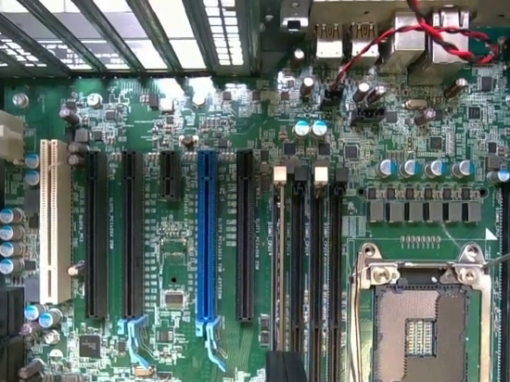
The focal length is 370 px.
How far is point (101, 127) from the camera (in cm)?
20.2
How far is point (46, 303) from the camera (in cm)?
20.2
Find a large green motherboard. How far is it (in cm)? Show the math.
Pixel: (265, 231)
Edges: (25, 263), (499, 246)
Apparent size = √((499 - 25)² + (263 - 246)²) = 474 px
Real size ≈ 26.3 cm
Depth = focal length × real size / apparent size = 370 × 26.3 / 474 = 20.5 cm
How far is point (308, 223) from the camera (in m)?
0.200
